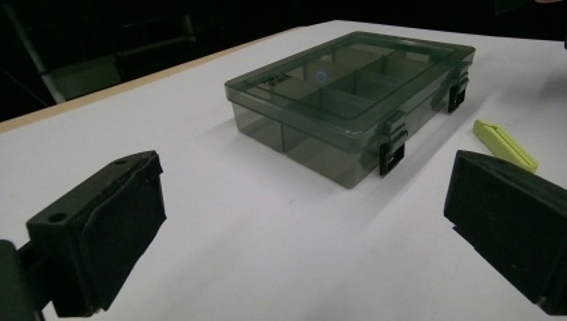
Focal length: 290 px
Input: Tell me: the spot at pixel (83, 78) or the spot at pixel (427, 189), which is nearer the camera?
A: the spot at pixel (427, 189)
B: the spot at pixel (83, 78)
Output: A
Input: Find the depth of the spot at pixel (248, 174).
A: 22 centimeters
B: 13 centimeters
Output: A
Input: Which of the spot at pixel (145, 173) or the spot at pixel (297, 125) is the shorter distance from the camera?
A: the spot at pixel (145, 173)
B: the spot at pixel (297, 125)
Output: A
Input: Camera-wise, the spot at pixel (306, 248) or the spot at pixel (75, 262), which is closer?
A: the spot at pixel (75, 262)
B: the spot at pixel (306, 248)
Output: A
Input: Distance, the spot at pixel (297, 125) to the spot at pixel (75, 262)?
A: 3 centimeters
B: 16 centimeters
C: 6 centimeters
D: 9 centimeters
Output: B
